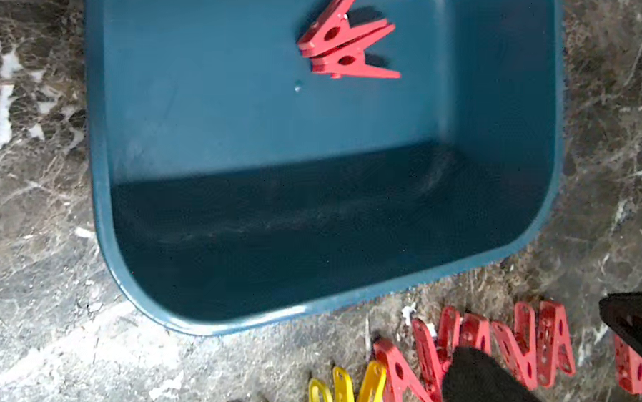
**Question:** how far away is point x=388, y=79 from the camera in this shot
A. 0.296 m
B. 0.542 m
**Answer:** A

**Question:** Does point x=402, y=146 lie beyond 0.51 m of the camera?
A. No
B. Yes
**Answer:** A

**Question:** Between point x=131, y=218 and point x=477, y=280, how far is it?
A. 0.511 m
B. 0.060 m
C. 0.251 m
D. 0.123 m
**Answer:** C

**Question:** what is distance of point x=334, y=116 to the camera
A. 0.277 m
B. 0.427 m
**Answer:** A

